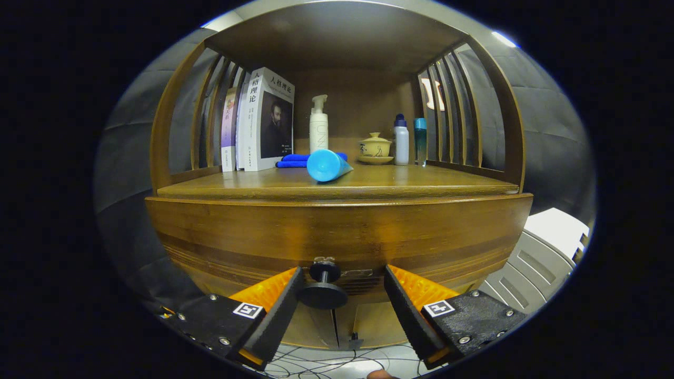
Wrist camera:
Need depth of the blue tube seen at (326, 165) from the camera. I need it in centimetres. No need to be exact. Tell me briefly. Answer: Estimated at 16 centimeters.
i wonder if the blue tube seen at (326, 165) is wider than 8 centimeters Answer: no
